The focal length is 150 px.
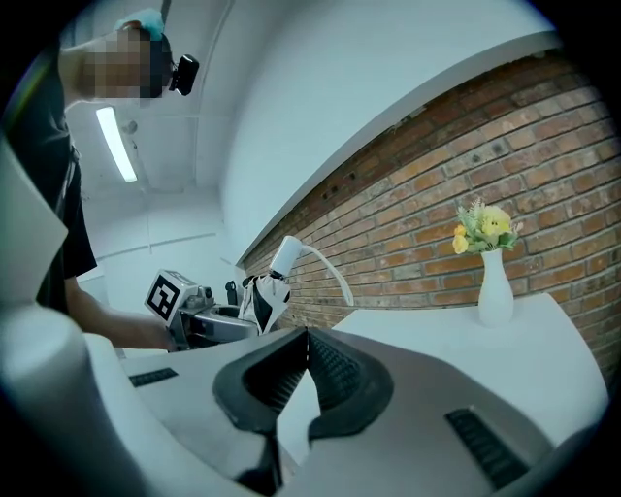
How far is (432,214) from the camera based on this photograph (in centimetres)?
39.6

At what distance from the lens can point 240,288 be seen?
2258 mm

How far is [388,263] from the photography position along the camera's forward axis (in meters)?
0.553

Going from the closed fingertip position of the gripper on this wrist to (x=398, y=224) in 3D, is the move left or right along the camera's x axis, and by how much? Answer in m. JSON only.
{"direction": "right", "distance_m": 0.330}

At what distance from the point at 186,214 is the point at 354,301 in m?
2.989

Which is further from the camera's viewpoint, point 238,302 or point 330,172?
point 238,302

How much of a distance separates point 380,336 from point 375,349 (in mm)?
469

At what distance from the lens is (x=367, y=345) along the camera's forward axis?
7.4 cm

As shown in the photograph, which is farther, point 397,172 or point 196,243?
point 196,243

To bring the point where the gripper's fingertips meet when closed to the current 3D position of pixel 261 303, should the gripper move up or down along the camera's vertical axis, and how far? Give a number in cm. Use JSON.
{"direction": "down", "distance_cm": 2.4}

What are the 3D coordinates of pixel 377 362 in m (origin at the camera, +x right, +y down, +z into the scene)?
(0.031, 0.053, 0.056)

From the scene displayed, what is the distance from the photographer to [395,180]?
46.6 cm

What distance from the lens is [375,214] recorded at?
0.557m

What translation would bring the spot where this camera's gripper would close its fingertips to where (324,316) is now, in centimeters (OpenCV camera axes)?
(9.3, 39.6, 82.9)

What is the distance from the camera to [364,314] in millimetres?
622

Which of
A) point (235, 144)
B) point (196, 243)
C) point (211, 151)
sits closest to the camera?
point (235, 144)

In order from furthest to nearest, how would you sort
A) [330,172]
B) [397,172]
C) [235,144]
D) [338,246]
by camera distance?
[235,144] > [338,246] > [330,172] > [397,172]

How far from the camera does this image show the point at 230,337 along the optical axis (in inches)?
6.57

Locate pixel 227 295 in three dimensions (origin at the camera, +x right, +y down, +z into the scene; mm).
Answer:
(-1373, 735, 2139)

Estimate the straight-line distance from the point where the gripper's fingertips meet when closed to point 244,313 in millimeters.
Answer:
136

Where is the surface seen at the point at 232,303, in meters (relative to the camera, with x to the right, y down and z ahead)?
(-1.237, 0.823, 2.046)

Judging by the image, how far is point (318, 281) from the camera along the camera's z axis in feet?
3.018

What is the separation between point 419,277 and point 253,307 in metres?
0.547

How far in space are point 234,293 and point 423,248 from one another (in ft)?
7.690

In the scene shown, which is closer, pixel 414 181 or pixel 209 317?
pixel 209 317

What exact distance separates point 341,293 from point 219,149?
8.260 feet

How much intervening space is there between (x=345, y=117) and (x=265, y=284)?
0.590 metres
